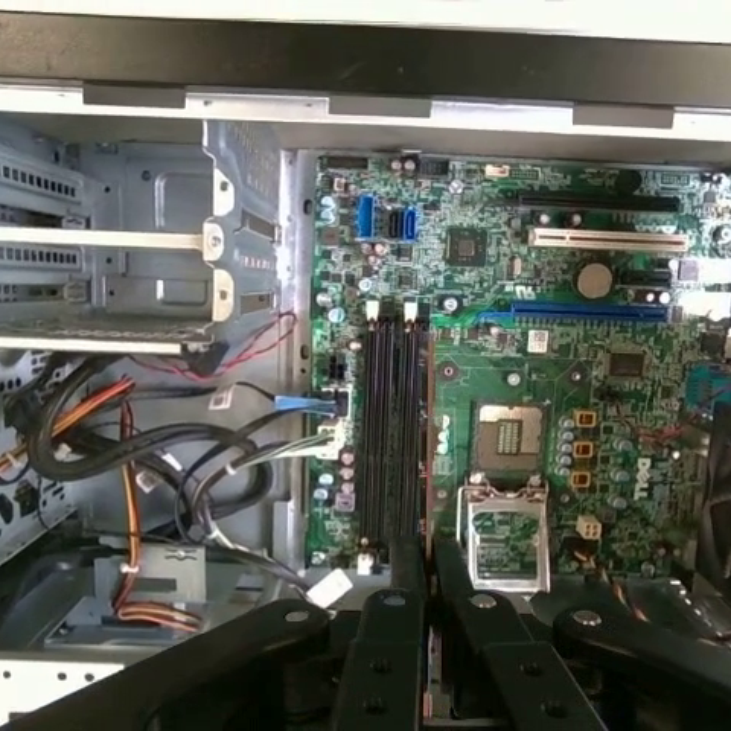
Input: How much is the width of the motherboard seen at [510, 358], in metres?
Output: Roughly 0.238 metres
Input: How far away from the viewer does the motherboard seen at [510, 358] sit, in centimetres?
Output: Roughly 35.2 centimetres
